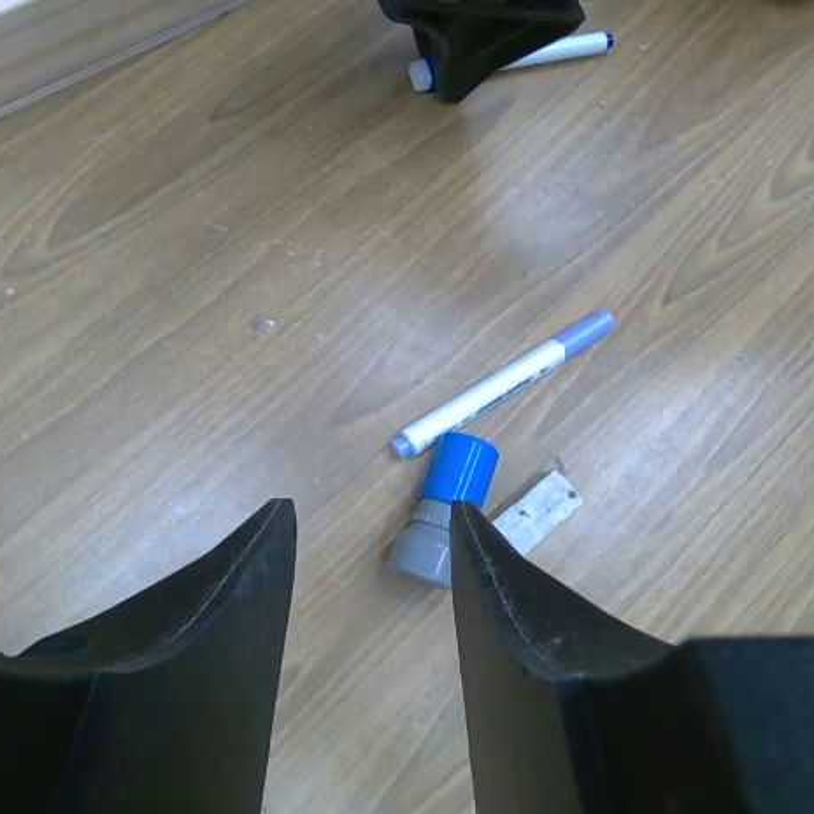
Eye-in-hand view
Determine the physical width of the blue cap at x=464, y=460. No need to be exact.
0.03 metres
